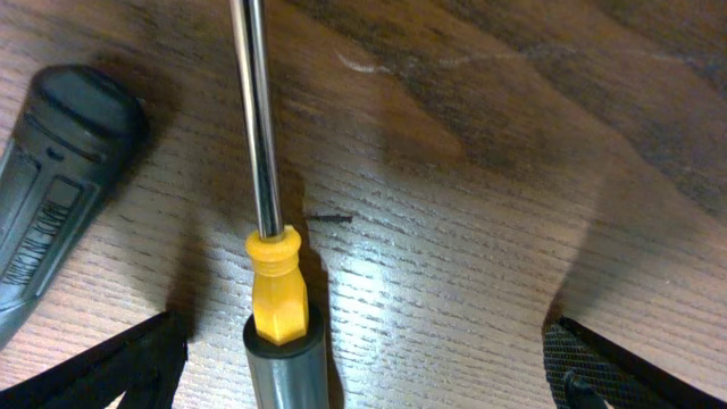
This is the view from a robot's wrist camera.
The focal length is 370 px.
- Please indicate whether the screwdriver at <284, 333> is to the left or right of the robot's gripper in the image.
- left
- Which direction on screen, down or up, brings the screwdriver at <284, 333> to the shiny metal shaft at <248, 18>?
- up
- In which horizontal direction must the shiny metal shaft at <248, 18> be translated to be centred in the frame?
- right
